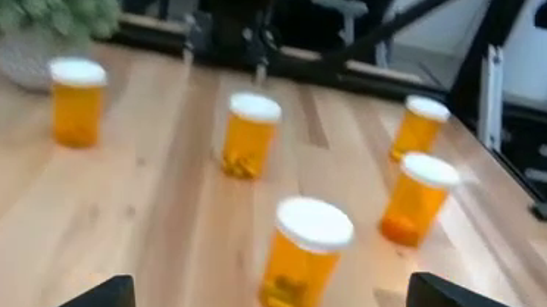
1. Gripper needs to face the white textured pot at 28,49. What's the shift across and up/down? Report lengths in centimeters.
You'd go 21.1 cm left and 4.9 cm up.
2. Looking down from my wrist, is the white cap at 312,222 off to my left?
no
3. how far forward must the claw go to be level with the white cap at 312,222
Report lengths in centimeters.
16.3 cm forward.
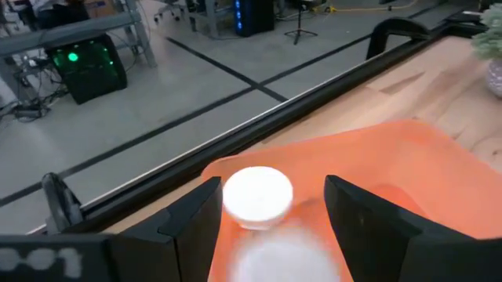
4. how far forward must the claw go to be level with the white cap at 259,187
Report lengths in centimeters.
5.2 cm forward.
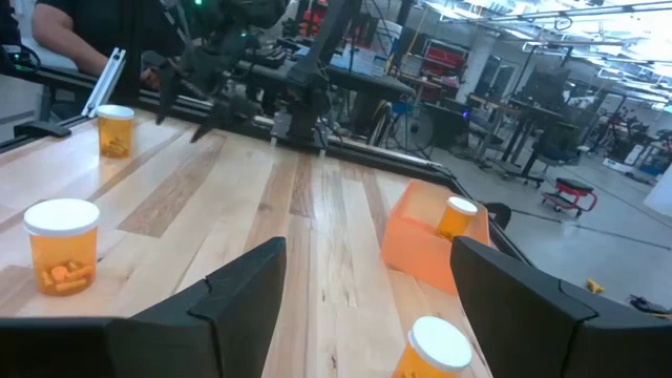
5. how far forward must the claw go to be level with the pill bottle at 61,219
Report lengths in centimeters.
13.3 cm forward.
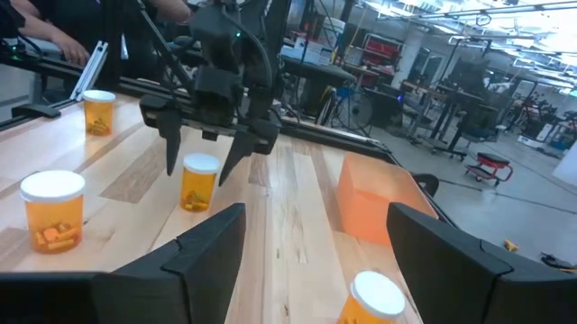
6. how far forward must the claw go to be level with the pill bottle at 52,188
Report lengths in centimeters.
13.2 cm forward.
